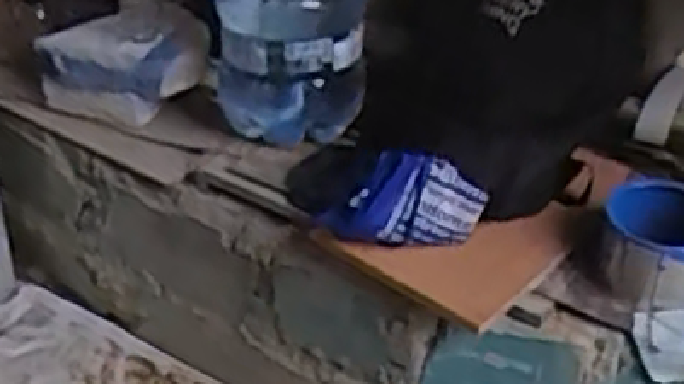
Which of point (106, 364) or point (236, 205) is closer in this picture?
point (236, 205)

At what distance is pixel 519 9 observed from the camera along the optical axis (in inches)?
63.03

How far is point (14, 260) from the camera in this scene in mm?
2143

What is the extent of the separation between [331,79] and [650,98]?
0.485 metres

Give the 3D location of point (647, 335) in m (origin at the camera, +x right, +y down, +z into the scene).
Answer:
(0.403, 0.189, 1.519)

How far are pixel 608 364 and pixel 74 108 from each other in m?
0.976

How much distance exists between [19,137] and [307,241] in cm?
65.0

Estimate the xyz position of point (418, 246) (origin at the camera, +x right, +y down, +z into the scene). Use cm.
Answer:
(10.6, 7.6, 156.9)

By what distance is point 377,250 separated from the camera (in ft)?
5.125

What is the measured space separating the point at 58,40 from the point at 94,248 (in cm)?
36.6

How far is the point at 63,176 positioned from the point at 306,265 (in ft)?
1.721

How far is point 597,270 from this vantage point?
1.573 m

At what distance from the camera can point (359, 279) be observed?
5.248ft

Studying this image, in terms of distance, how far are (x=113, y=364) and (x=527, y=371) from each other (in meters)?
0.749

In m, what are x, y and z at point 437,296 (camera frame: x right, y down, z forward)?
(0.129, 0.142, 1.545)

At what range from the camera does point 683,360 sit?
1.492 m

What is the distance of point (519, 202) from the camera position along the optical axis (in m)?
1.702

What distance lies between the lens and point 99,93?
1881mm

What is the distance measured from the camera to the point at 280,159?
5.842 ft

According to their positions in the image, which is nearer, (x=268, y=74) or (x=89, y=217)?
(x=268, y=74)
